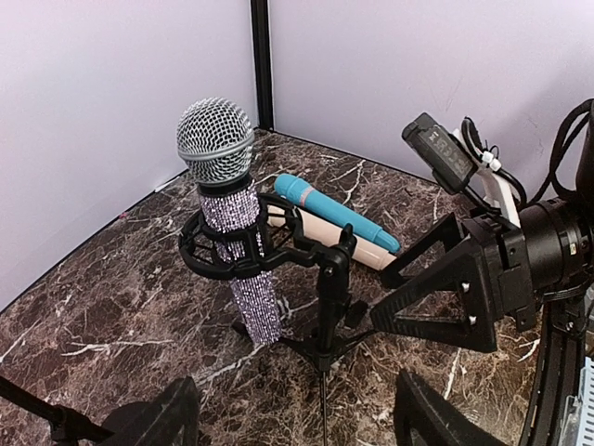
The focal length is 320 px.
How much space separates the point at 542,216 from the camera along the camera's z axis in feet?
0.532

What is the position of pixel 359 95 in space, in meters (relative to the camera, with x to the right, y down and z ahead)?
(0.158, -0.287, 0.661)

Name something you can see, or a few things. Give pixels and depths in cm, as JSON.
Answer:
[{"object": "stand", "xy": [329, 297], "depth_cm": 22.1}, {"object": "blue microphone", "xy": [334, 213], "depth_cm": 48.8}]

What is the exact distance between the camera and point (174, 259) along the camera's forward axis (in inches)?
18.21

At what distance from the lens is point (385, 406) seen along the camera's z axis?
0.960 feet

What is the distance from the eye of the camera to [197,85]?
622mm

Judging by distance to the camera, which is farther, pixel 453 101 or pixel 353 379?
pixel 453 101

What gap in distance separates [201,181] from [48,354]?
370 mm

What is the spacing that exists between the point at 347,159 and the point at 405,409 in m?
0.616

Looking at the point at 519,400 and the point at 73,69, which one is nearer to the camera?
the point at 519,400

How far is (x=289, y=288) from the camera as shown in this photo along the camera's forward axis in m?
0.421

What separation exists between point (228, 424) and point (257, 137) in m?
0.627

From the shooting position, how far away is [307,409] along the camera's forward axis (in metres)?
0.297

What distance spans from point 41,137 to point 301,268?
0.461m

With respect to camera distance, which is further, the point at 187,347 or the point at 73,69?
the point at 73,69

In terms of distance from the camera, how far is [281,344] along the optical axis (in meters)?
0.358

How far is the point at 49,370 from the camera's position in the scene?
1.022 ft

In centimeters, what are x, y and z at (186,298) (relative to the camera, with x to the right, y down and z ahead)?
(-14.0, 10.1, 41.0)
